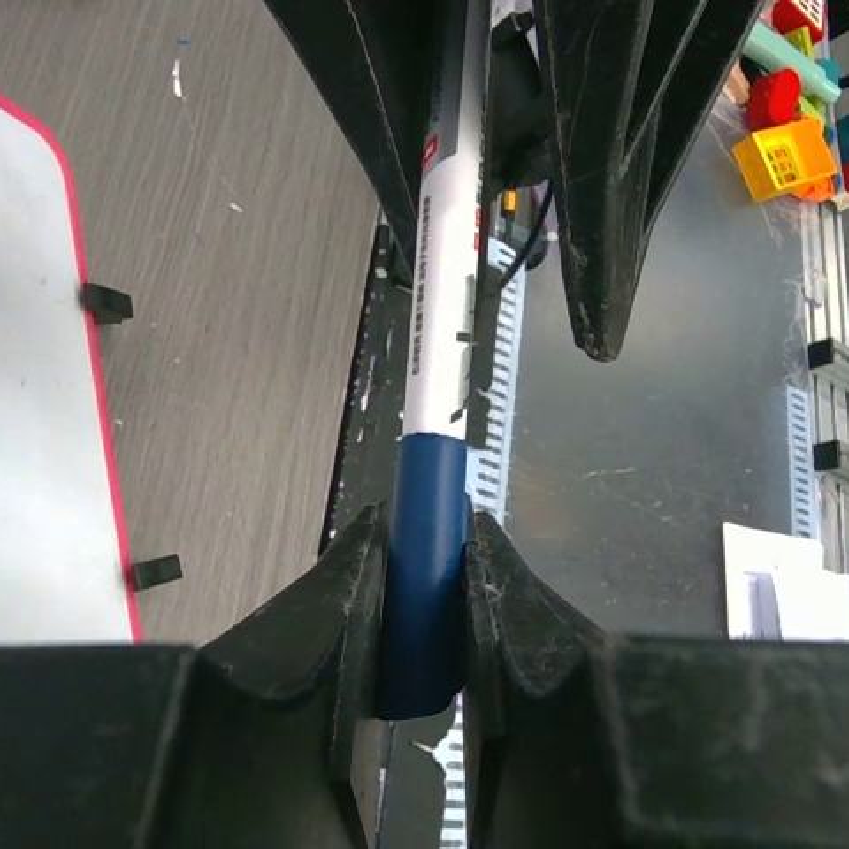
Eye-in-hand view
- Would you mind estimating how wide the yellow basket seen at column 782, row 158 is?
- Looks like 6.6 cm.
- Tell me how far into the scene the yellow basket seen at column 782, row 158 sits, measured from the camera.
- Looks like 81.3 cm.
